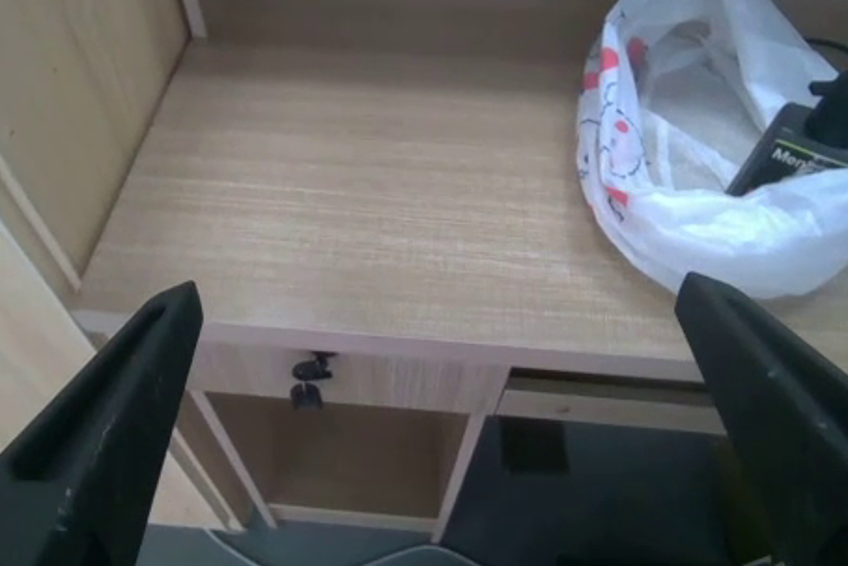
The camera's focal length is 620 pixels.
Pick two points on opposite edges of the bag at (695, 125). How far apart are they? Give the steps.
Physical size ≈ 25.8 cm
Edge pixels: (603, 24), (832, 276)
Size in pixels = √((832 − 603)² + (276 − 24)²) = 341 px
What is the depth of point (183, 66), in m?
0.567
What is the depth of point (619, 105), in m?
0.467
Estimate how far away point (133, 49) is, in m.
0.489
